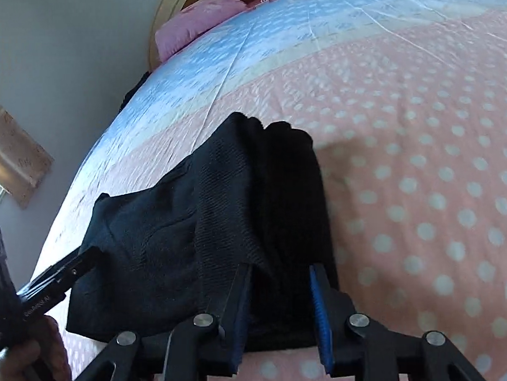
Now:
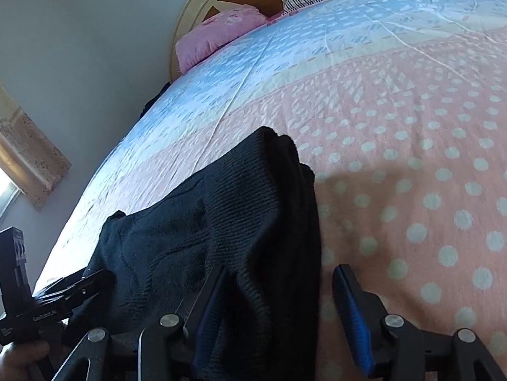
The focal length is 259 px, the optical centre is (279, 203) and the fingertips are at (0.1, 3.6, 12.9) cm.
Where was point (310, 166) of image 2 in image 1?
[308, 136]
